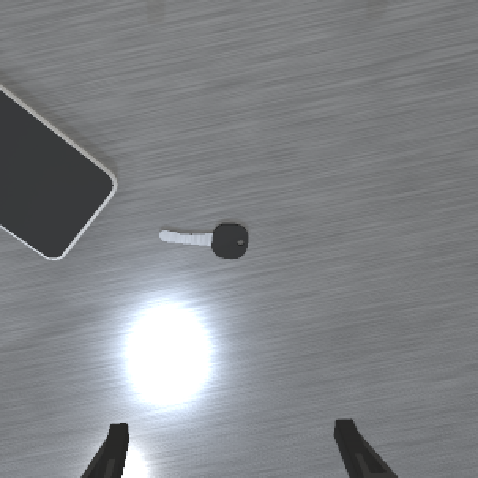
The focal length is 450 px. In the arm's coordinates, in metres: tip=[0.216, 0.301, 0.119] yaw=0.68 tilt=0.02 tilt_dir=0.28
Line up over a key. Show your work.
Key: at (215, 239)
Spot straight below the gripper: (214, 275)
Error right in the image ≈ 0.001 m
Error up in the image ≈ 0.026 m
Image right, in the arm's axes = (cos(yaw), sin(yaw)) = (cos(0.68), sin(0.68)) = (0.778, 0.629)
Image up, in the arm's axes = (-sin(yaw), cos(yaw)) = (-0.629, 0.778)
Move = error right × image right + error up × image up = 0.001 × (0.778, 0.629) + 0.026 × (-0.629, 0.778) = (-0.016, 0.021) m
Target = tip + move = (0.216, 0.301) + (-0.016, 0.021) = (0.200, 0.322) m
Length of the move = √((-0.016)² + 0.021²) = 0.026 m
Lined up before moving (within 0.02 m)? 0.026 ≥ 0.02, so no
